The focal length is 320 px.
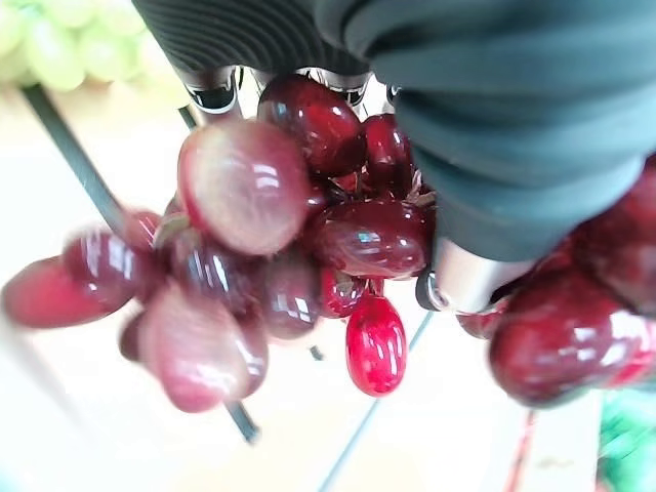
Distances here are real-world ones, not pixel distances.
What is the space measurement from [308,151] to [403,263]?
0.042 metres

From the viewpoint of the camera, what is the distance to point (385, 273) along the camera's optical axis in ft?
0.282

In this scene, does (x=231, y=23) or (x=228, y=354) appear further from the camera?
(x=228, y=354)

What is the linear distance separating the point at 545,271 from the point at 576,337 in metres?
0.014

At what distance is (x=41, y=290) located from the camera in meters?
0.093

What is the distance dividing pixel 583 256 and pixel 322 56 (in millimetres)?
70

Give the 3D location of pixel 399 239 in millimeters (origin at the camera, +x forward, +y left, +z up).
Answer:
(80, -16, 6)

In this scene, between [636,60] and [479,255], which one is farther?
[479,255]

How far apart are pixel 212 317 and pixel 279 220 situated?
0.113ft

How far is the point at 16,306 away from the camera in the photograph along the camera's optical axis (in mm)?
98

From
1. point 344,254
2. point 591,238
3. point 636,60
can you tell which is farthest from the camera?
point 344,254

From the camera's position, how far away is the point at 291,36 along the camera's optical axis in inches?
2.61

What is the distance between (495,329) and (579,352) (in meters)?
0.016

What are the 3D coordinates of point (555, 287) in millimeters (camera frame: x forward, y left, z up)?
(66, -45, -5)

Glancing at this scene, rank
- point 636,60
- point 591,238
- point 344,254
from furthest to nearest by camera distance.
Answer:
point 344,254, point 591,238, point 636,60

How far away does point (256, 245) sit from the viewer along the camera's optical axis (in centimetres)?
8.5

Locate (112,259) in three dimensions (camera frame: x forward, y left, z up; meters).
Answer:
(0.089, 0.062, 0.001)

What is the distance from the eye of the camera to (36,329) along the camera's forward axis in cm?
10.7

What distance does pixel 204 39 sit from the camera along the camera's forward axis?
7.1 cm

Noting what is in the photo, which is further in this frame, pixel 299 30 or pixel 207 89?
pixel 207 89

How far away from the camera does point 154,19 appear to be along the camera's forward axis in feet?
0.220

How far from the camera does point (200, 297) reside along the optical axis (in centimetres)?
8.9
